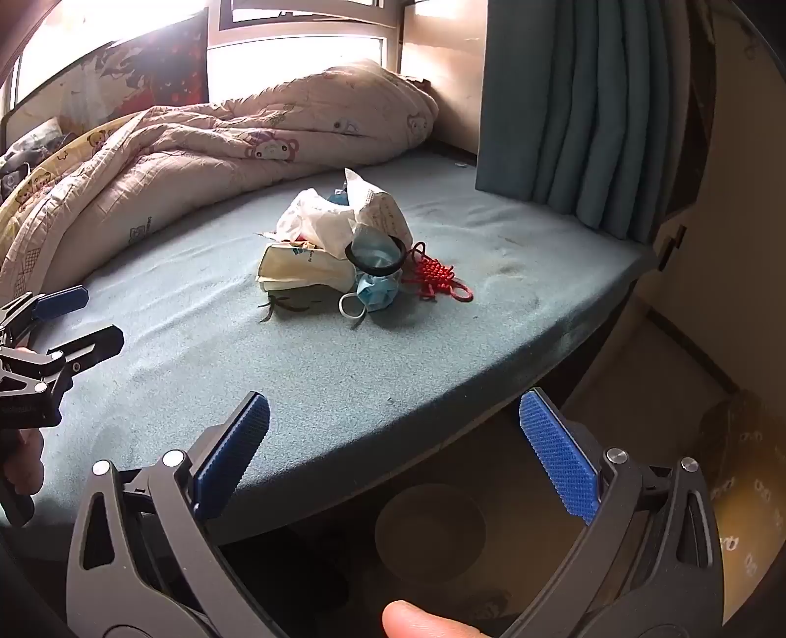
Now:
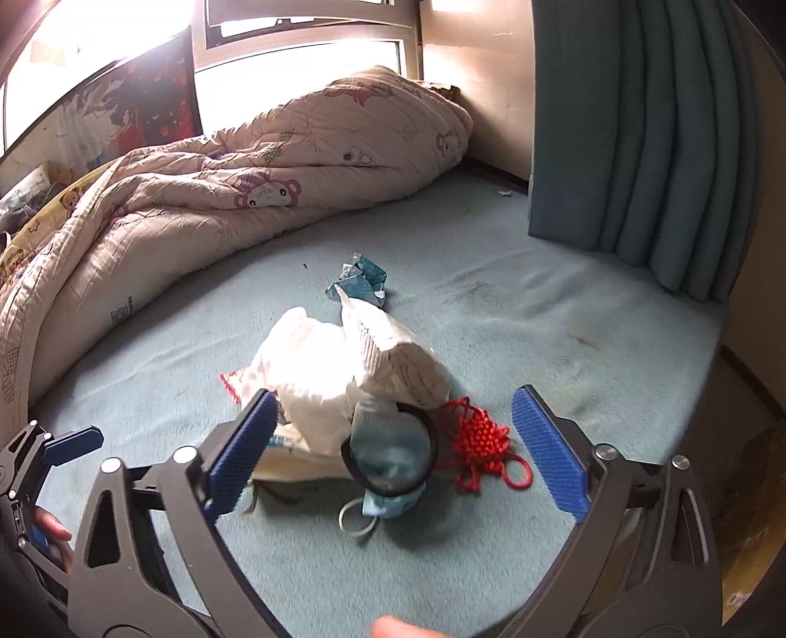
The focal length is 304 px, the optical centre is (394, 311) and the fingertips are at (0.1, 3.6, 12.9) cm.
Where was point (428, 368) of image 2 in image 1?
[399, 222]
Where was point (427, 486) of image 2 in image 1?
[398, 293]
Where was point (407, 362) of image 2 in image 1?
[387, 214]
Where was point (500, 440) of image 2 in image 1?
[447, 273]
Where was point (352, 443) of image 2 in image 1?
[353, 247]
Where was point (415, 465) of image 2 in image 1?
[392, 261]
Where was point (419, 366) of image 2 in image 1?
[394, 219]
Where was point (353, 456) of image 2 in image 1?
[353, 254]
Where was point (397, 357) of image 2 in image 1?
[381, 205]
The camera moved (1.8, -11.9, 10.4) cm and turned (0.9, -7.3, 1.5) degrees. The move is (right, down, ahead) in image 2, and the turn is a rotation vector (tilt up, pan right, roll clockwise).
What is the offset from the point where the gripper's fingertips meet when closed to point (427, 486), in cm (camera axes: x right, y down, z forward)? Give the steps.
Match in image 1: (398, 293)
Lens distortion: too large to triangulate
Depth ~ 16.6 cm
Right of the camera ~ 2.1 cm
Down from the camera ~ 10.9 cm
Offset = (right, down, depth) - fingertips = (2.1, 10.9, 16.6) - (0.1, 3.6, 12.9) = (2.0, 7.3, 3.7) cm
Between the fingers? no
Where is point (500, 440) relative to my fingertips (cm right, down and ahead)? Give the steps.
Match in image 1: (447, 273)
Lens distortion: too large to triangulate
Depth ~ 17.8 cm
Right of the camera ~ 7.0 cm
Down from the camera ~ 8.5 cm
Offset = (right, down, depth) - fingertips = (7.0, 8.5, 17.8) - (0.1, 3.6, 12.9) = (6.9, 4.9, 4.9) cm
Between the fingers? no
